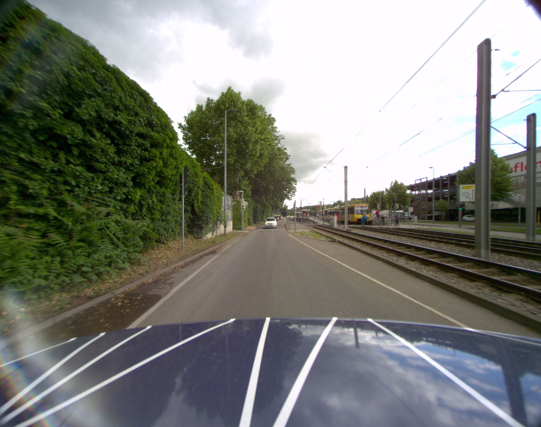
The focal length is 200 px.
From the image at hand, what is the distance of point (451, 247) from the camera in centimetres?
959

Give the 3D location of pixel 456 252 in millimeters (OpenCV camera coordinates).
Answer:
(7723, 1639, 8289)

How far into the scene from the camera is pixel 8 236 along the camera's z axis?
10.3ft

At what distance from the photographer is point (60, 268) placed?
140 inches

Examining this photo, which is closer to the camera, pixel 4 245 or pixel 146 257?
pixel 4 245

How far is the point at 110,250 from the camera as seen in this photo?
4.92 m

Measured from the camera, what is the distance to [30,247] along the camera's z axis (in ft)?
10.7

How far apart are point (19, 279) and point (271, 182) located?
3491cm

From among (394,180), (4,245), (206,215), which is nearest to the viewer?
(4,245)

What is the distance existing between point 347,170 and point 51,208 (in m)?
24.0

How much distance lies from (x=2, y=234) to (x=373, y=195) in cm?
6929

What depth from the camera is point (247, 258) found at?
26.5 ft

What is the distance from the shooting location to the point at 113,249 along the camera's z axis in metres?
4.82

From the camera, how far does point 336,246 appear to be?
10.2 meters

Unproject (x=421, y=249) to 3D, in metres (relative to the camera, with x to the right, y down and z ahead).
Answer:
(6.34, 1.54, 8.35)

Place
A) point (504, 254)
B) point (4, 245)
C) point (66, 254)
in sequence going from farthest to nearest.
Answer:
point (504, 254) → point (66, 254) → point (4, 245)

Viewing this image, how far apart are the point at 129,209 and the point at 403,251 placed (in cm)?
1061

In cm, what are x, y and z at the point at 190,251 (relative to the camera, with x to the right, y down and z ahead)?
(-358, 169, 875)

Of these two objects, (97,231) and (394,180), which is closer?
(97,231)

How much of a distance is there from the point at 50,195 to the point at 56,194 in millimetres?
103

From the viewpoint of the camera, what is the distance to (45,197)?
368 centimetres

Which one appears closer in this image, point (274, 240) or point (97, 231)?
point (97, 231)

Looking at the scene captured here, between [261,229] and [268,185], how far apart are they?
11916 millimetres
